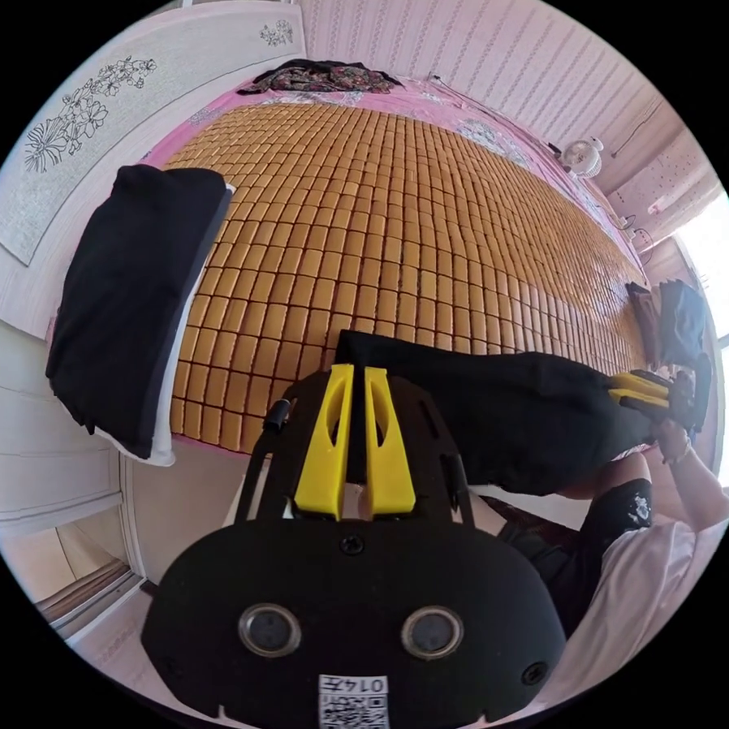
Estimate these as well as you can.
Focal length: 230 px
If you measured from the camera, would the surface at (469, 200) or the surface at (179, 230) be closer?
surface at (179, 230)
the surface at (535, 250) or the surface at (204, 427) nearer to camera
surface at (204, 427)
What is the depth value of the surface at (215, 248), in millimeters? Leave out the unit.
225
Has the surface at (204, 195) got more than 300 mm of space between it and the camera? Answer yes or no.
no
distance camera the surface at (228, 358)
Answer in millimeters. Leave out the unit.
204
Q: distance between the surface at (228, 358) and the surface at (204, 427), in millimeters? Leave out the unit.
74
